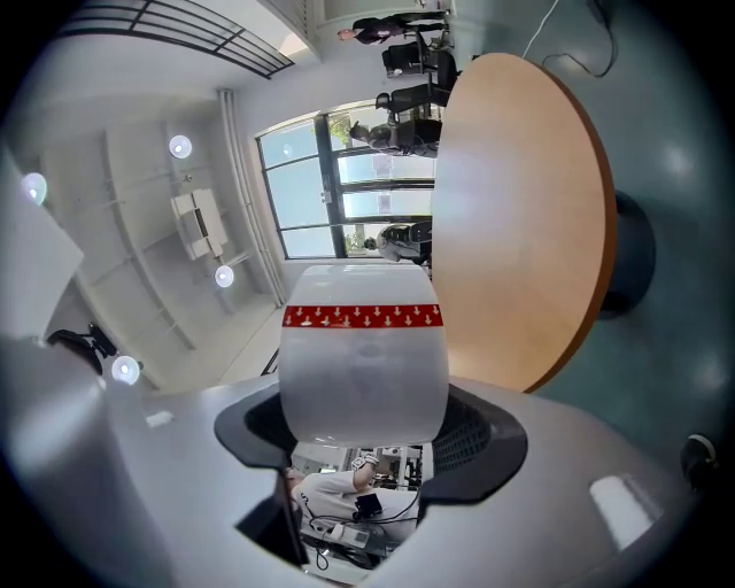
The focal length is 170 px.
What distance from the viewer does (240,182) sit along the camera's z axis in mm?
3272

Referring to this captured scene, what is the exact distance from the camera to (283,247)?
4.71 m

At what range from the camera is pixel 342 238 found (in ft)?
13.83

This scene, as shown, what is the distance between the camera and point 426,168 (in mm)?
3041

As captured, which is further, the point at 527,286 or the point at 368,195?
the point at 368,195

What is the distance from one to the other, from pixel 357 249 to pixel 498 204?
4170mm

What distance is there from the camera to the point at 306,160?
130.72 inches

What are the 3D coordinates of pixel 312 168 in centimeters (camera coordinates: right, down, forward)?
(-127.2, -275.7, 340.7)

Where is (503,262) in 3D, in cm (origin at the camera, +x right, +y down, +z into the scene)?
(27.0, -5.3, 29.6)

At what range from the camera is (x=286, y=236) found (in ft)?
14.82

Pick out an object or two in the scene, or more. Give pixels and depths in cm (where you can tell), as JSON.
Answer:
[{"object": "round tabletop", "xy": [518, 218], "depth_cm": 23.4}, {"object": "tape", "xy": [363, 316]}]

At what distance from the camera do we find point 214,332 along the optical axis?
12.638ft

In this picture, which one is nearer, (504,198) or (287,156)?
(504,198)

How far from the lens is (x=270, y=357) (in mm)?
3623

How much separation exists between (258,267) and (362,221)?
10.972 feet

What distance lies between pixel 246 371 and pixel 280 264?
300.7cm

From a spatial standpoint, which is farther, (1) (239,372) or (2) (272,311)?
(2) (272,311)

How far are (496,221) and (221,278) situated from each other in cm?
475.1
